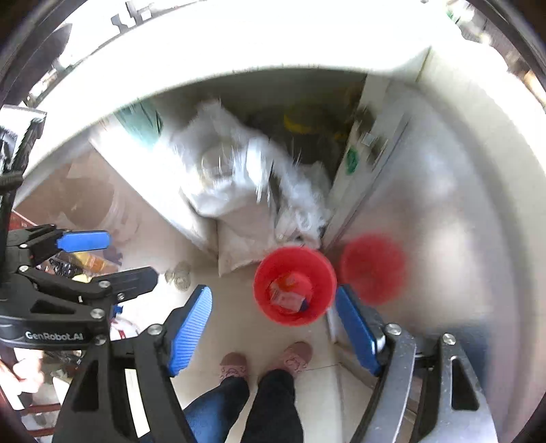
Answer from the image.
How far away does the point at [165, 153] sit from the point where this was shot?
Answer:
about 31.1 cm
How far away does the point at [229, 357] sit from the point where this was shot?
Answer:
about 66.2 cm
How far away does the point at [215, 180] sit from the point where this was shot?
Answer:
about 30.9 cm
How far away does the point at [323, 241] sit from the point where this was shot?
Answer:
about 60.0 cm
